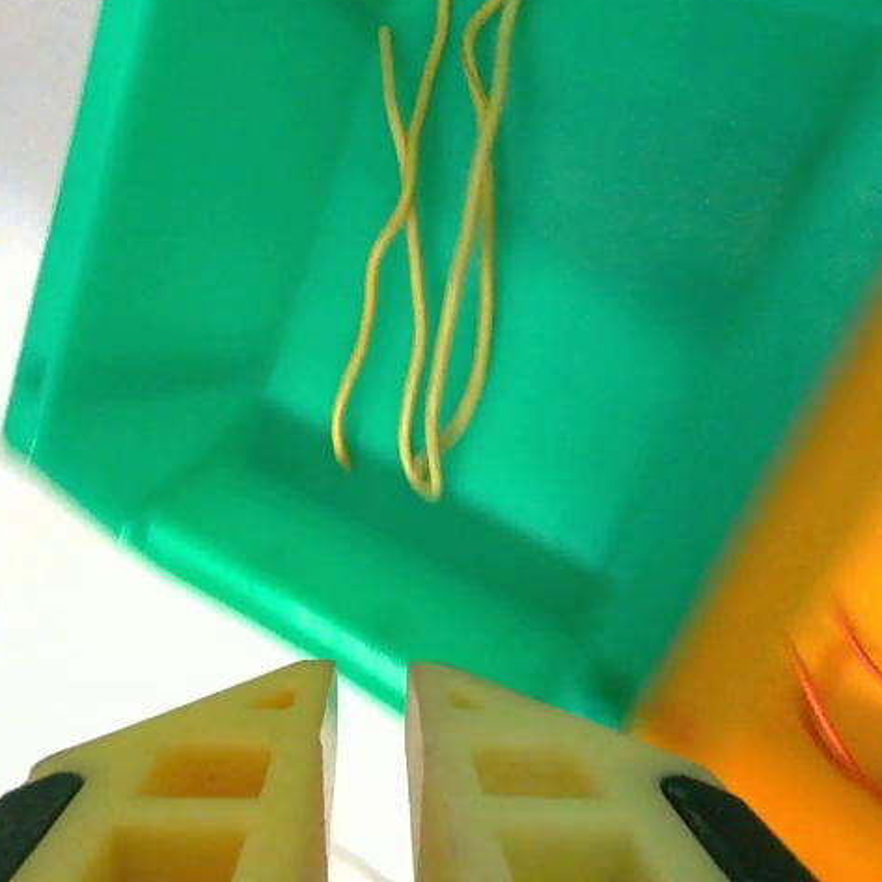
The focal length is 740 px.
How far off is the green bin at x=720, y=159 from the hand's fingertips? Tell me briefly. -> Distance is 130 mm.
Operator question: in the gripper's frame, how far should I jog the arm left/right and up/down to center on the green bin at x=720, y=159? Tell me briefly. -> The gripper should go 72 mm right and 55 mm up.
